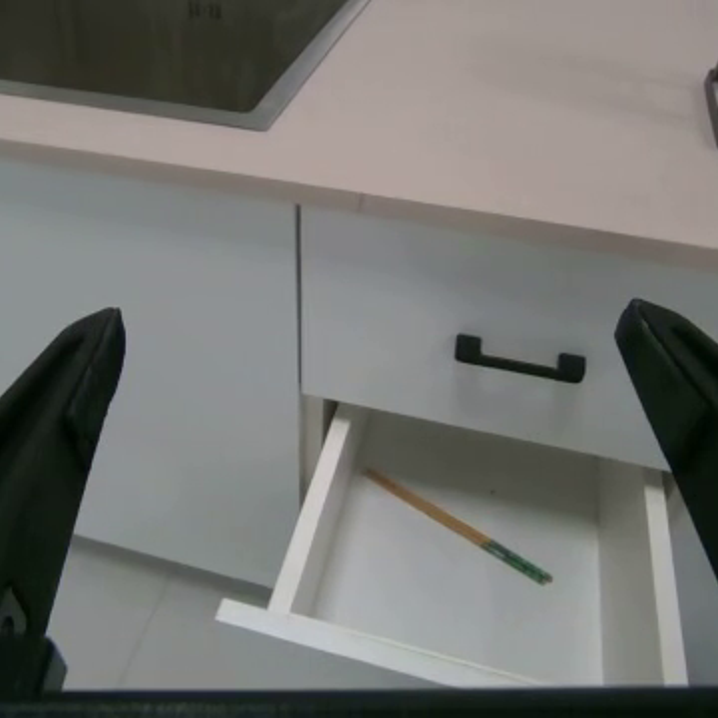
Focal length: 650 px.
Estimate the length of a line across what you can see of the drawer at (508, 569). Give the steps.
True size ≈ 33.2 cm
Edges: (297, 523), (675, 606)
Size in pixels = √((675 - 297)² + (606 - 523)²) = 387 px
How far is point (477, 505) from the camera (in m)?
0.745
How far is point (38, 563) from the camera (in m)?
0.090
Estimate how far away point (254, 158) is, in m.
0.483
